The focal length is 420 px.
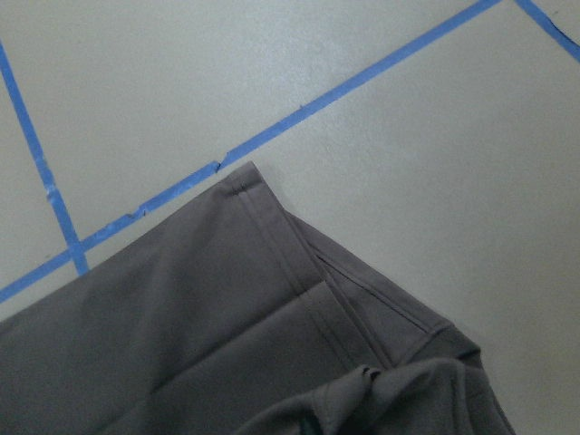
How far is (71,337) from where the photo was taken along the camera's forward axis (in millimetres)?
298

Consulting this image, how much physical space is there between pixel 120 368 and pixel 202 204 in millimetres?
126

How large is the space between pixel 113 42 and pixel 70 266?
8.22 inches

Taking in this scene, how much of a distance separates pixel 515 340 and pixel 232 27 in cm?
32.3

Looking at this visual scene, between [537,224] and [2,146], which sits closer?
[537,224]

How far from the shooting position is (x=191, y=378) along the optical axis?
0.28 metres

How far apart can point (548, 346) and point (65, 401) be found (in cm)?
31.3

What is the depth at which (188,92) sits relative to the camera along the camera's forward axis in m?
0.35

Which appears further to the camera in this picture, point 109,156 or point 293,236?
point 109,156

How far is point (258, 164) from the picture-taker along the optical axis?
317 mm

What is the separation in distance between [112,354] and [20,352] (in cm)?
7.2

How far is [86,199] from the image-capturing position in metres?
0.34

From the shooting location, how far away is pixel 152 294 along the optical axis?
0.30 metres

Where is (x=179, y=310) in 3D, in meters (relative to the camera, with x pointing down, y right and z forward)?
(0.066, -0.078, 0.292)

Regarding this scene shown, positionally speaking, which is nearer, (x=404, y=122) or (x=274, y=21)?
(x=404, y=122)

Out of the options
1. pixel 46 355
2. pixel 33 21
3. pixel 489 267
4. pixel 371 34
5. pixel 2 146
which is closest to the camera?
pixel 489 267

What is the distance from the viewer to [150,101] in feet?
1.16

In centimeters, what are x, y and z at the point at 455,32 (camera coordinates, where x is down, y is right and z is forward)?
(-14.3, 12.8, 32.5)

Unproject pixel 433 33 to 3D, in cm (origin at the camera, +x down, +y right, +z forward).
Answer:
(-14.3, 11.2, 32.8)

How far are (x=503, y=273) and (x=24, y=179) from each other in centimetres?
37.5

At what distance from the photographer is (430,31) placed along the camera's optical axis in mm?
329

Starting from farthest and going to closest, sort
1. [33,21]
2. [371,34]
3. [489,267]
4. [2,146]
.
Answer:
1. [33,21]
2. [2,146]
3. [371,34]
4. [489,267]

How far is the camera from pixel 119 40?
383 mm
